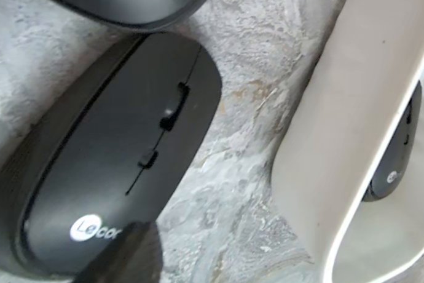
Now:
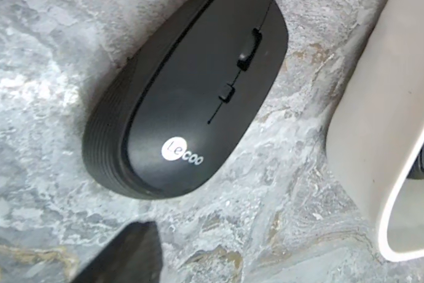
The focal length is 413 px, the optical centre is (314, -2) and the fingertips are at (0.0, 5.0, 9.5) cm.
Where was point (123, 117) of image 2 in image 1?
[21, 200]
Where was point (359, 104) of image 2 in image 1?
[304, 140]
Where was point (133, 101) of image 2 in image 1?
[34, 180]
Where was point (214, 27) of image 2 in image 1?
[132, 87]
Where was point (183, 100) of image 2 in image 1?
[95, 173]
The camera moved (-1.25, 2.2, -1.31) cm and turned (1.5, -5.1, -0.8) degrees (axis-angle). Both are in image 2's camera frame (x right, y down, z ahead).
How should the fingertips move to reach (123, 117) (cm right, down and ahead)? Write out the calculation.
Match in image 1: (21, 200)
Lens distortion: small
With the camera's turn undone = (21, 200) rotated by (-1.5, 5.1, 0.8) degrees = (67, 198)
Parallax in y = 198 - 117 = 81 px
Pixels from centre = 198 - (-2) = 200 px
Depth = (focal length * move down - pixels from centre * move ahead) / parallax = (413 * 2.2 - 200 * (-1.31)) / 81 = (908.6 - (-262)) / 81 = 1170.6 / 81 = 14.5 cm
Right of the camera ≈ -6.6 cm
Down from the camera ≈ 3.9 cm
Offset = (right, down, depth) - fingertips = (-6.6, 3.9, 14.5) - (0.0, 5.0, 9.5) = (-6.6, -1.1, 5.0) cm
Would closing now pinch that exact spot? no
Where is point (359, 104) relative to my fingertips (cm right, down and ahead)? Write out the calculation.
Match in image 1: (304, 140)
Lens distortion: small
With the camera's turn undone = (304, 140) rotated by (-1.5, 5.1, 0.8) degrees = (339, 153)
Parallax in y = 153 - 104 = 49 px
Pixels from centre = 153 - (-2) = 155 px
Depth = (focal length * move down - pixels from centre * move ahead) / parallax = (413 * 2.2 - 155 * (-1.31)) / 49 = (908.6 - (-203.05)) / 49 = 1111.65 / 49 = 22.7 cm
Right of the camera ≈ 2.5 cm
Down from the camera ≈ 5.4 cm
Offset = (right, down, depth) - fingertips = (2.5, 5.4, 22.7) - (0.0, 5.0, 9.5) = (2.5, 0.4, 13.2) cm
Would closing now pinch that exact spot? no
